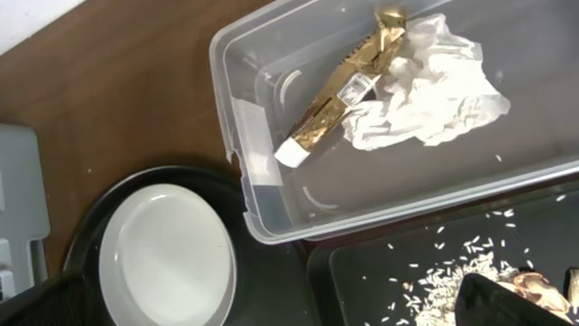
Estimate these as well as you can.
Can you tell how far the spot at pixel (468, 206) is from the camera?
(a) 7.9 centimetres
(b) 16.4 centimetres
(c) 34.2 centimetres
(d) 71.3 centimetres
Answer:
c
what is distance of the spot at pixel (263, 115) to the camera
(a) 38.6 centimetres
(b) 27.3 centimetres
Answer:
a
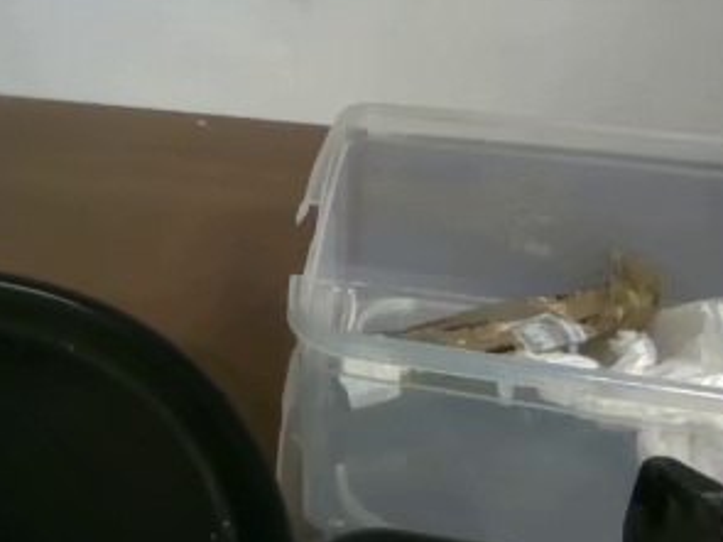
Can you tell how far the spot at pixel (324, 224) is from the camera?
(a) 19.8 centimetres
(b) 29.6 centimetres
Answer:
b
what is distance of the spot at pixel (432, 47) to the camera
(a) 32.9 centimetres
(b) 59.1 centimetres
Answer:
b
